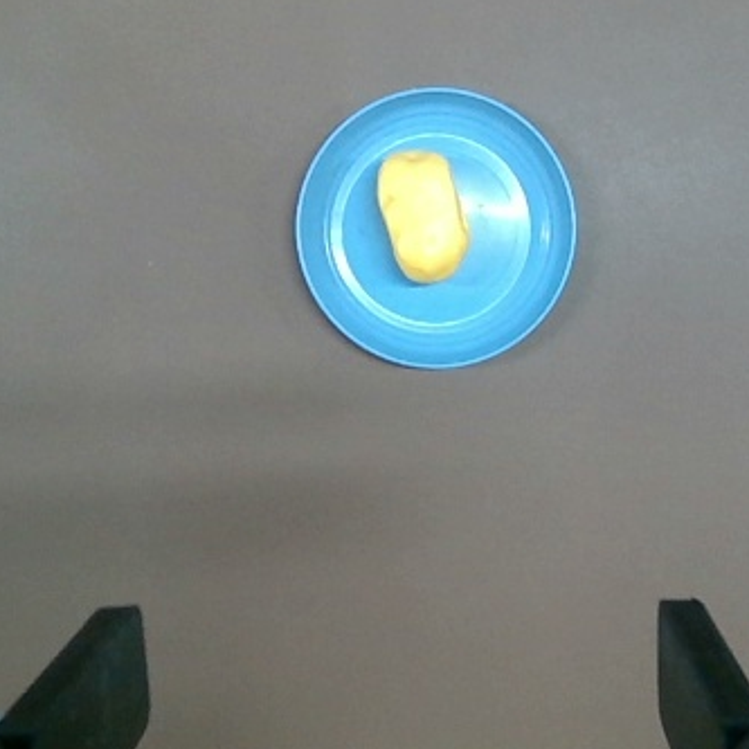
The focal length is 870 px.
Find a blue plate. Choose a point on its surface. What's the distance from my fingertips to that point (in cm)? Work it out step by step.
Where the fingertips would meet: pixel (402, 617), depth ≈ 16.4 cm
Blue plate: pixel (457, 320), depth ≈ 63.2 cm
Ahead = object depth - fingertip depth = 63.2 - 16.4 = 46.8 cm
Right of the fingertips ≈ 1.0 cm
Down from the fingertips ≈ -4.5 cm
Straight-line distance = sqrt(ahead^2 + right^2 + down^2) = sqrt(46.8^2 + 1.0^2 + (-4.5)^2) = 47.0 cm
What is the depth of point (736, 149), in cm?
64.2
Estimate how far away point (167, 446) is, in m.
0.639
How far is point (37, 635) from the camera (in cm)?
64.0
